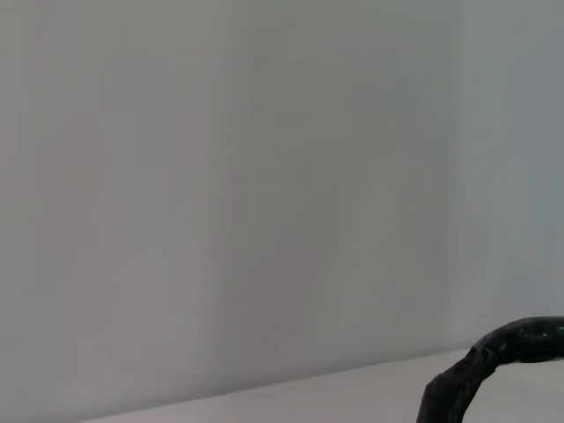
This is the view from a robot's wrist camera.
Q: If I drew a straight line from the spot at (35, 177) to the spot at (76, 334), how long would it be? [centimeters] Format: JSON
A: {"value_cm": 12.8}
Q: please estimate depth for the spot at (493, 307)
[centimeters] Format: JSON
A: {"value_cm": 63.8}
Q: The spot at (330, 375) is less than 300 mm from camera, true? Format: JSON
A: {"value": false}
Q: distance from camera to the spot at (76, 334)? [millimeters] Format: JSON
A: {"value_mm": 431}
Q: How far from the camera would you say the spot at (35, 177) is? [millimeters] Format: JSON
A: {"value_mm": 398}
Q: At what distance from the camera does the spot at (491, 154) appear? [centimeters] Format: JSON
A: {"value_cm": 60.5}
